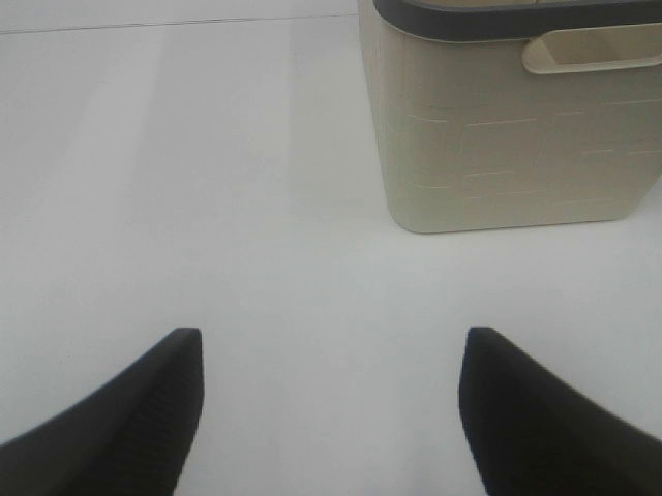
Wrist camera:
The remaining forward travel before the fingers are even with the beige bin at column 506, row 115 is 0.24 m.
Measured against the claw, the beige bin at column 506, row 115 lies right.
